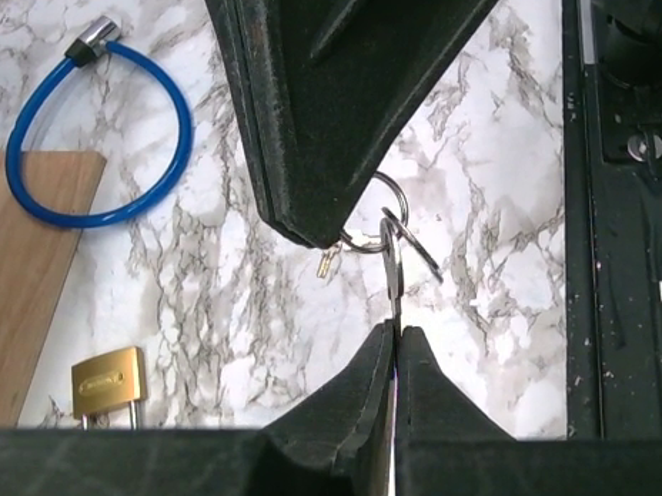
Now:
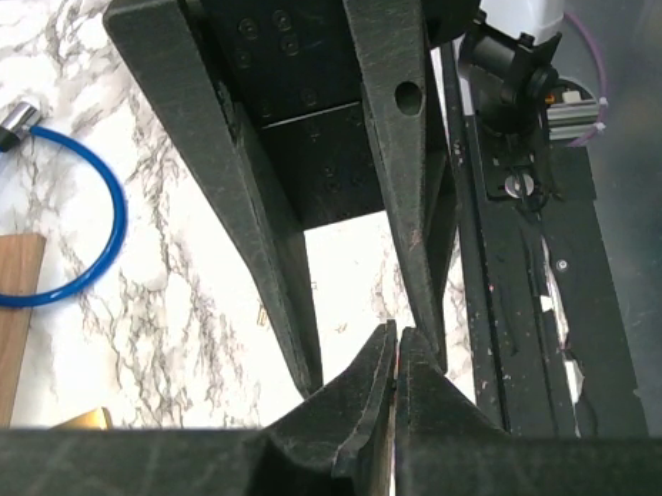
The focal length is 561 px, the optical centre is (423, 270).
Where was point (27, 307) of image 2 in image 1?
[77, 228]
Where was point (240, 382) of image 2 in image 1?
[289, 339]
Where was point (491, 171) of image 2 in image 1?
[611, 129]
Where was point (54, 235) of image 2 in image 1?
[116, 157]
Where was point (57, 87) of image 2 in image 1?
[141, 6]
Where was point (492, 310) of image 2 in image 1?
[598, 291]
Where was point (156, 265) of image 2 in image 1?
[215, 199]
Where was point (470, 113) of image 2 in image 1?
[591, 61]
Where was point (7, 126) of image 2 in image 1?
[85, 39]
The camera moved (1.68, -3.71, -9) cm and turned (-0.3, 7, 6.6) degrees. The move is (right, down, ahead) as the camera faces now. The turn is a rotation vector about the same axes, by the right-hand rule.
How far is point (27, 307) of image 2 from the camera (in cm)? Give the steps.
Match in image 1: (77, 228)
Lens distortion: small
Without the rotation = (77, 228) rotated by (0.3, -7, -6.6) degrees = (-29, 269)
Shift in x = -29 - 27 = -56 px
Pixels from centre = -29 - 423 = -452 px
Depth = (focal length · move right - pixels from centre · move ahead) / shift = (561 · 1.68 - (-452) · (-9)) / (-56) = (942.48 - 4068) / (-56) = -3125.52 / (-56) = 55.8 cm
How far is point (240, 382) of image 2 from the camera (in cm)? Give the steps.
Match in image 1: (289, 339)
Lens distortion: small
Without the rotation = (289, 339) rotated by (0.3, -7, -6.6) degrees = (223, 358)
Shift in y = 358 - 382 = -24 px
Pixels from centre = 358 - 270 = 88 px
Depth = (focal length · move down - pixels from centre · move ahead) / shift = (561 · (-3.71) - 88 · (-9)) / (-24) = (-2081.31 - (-792)) / (-24) = -1289.31 / (-24) = 53.7 cm
